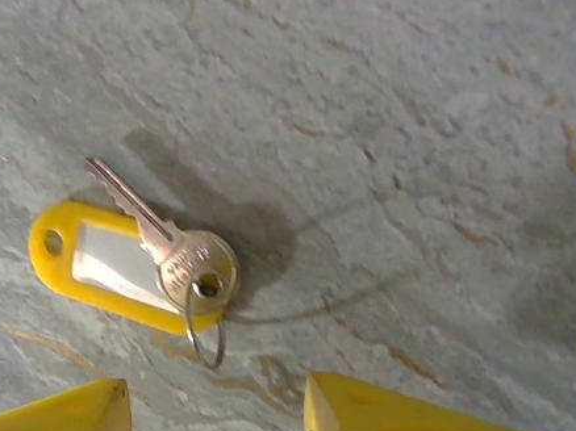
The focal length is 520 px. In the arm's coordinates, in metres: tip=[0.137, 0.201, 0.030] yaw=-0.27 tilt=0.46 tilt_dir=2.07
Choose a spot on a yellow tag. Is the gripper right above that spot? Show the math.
Yellow tag: at (86, 256)
Going straight down, the gripper lands at: (244, 361)
Offset right in the picture ≈ -0.036 m
Offset up in the picture ≈ 0.022 m
Picture right, in the arm's axes = (cos(yaw), sin(yaw)) = (cos(-0.27), sin(-0.27)) = (0.964, -0.267)
Picture up, in the arm's axes = (-sin(yaw), cos(yaw)) = (0.267, 0.964)
Move = offset right × picture right + offset up × picture up = -0.036 × (0.964, -0.267) + 0.022 × (0.267, 0.964) = (-0.029, 0.031) m
Target = tip + move = (0.137, 0.201) + (-0.029, 0.031) = (0.108, 0.232) m
Distance to move = √((-0.029)² + 0.031²) = 0.042 m
Lined up (within 0.02 m)? 0.042 ≥ 0.02, so no
